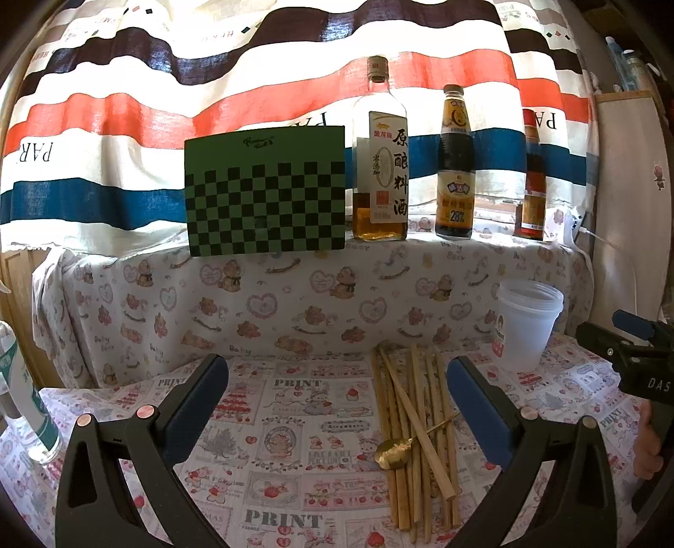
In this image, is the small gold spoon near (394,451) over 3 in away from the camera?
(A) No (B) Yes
B
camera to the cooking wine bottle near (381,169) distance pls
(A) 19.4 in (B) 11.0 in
B
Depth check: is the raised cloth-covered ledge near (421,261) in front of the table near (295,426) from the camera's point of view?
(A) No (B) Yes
A
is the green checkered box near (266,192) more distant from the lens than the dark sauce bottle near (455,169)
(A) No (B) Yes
A
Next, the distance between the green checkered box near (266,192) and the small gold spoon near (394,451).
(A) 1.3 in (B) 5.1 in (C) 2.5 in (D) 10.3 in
D
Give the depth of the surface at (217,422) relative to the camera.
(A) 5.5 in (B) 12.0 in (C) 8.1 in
C
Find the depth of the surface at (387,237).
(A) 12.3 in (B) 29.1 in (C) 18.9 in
A
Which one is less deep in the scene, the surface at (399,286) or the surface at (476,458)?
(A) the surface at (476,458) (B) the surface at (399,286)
A
